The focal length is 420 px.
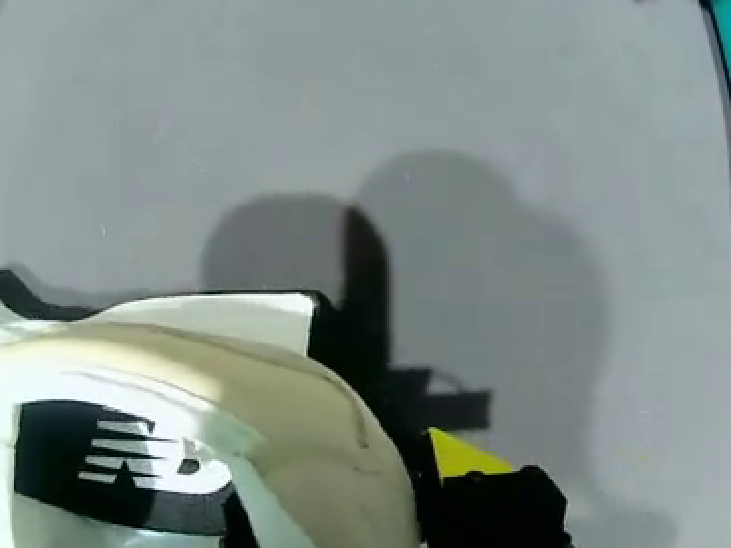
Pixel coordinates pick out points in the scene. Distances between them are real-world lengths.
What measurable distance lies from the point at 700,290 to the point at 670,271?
0.083ft

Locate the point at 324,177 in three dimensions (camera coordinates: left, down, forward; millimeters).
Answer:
(16, -37, 158)

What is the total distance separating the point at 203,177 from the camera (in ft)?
0.512

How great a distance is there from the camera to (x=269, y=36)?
158 mm

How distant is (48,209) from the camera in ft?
0.502

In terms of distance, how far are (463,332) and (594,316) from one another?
0.196ft

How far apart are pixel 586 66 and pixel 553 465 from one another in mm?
186

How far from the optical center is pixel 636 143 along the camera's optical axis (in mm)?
163

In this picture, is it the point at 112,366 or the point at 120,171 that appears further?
the point at 120,171

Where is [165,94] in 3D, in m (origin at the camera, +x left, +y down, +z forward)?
(0.087, -0.077, 0.156)

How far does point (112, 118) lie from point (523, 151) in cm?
18.0

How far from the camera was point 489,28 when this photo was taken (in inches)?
6.37

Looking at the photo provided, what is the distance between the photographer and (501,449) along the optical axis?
15.7 cm

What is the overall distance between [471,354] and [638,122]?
139 mm

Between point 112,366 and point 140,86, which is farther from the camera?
point 140,86

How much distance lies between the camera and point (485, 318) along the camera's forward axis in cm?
15.8

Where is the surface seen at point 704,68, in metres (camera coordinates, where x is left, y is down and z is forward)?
(-0.197, -0.125, 0.167)

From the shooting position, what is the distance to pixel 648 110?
164 mm

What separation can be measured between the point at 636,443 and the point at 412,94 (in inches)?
7.49

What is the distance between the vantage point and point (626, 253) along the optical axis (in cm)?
16.1
